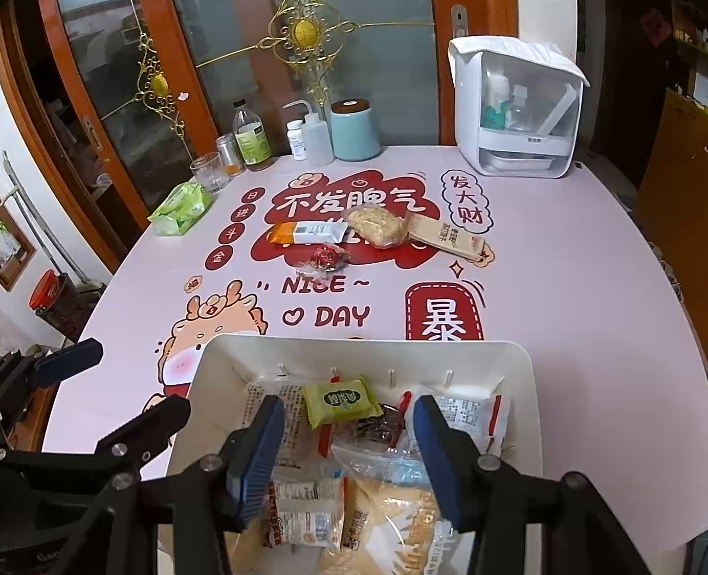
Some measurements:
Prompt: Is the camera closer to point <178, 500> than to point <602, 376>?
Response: Yes.

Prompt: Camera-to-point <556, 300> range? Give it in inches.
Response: Somewhere near 14.4 inches.

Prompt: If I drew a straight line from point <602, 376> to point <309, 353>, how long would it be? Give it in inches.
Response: roughly 13.9 inches

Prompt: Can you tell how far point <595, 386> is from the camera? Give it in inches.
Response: Looks like 10.9 inches.

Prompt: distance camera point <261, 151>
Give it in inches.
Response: 27.4 inches from the camera.

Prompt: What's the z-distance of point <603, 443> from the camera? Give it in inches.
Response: 9.1 inches or so.

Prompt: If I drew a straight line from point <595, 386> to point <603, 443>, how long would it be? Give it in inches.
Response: ~2.9 inches

